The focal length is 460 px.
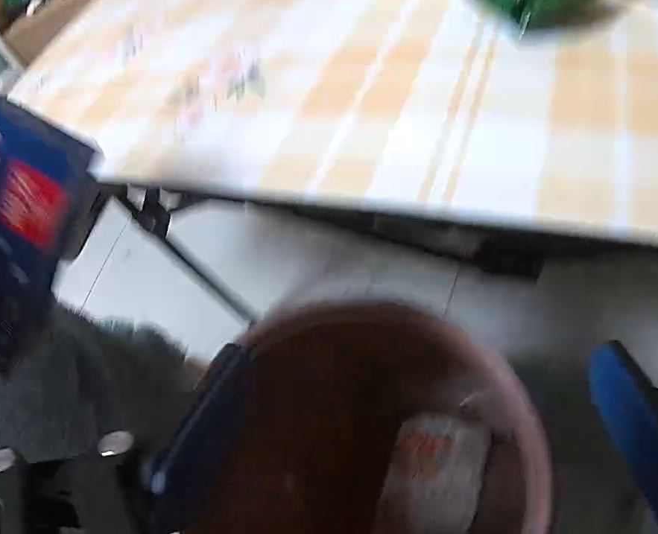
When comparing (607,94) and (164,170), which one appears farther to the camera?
(164,170)

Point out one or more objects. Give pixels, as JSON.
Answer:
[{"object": "bin", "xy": [350, 494]}, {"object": "flattened wrapper", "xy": [436, 486]}]

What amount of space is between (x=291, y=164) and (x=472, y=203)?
7.6 centimetres

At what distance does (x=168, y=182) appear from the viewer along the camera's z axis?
0.21 metres

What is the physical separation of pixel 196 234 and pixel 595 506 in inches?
33.82

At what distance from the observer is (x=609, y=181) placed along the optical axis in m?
0.12

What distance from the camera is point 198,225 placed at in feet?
3.12

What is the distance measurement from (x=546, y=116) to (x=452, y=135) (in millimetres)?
35

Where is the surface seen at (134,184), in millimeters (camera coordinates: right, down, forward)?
(-104, -40, 224)

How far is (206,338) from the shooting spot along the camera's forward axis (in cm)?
79.6

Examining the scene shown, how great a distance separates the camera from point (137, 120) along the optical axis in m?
0.26

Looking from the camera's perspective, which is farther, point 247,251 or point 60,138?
point 247,251

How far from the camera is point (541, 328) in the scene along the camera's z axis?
1.912ft

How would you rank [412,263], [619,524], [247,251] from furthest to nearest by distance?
1. [247,251]
2. [412,263]
3. [619,524]

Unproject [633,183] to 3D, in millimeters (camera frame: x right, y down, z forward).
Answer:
(95, -25, 119)

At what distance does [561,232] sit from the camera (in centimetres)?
12.5

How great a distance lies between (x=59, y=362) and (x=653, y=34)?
436 mm

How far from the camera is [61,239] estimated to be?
14.4cm
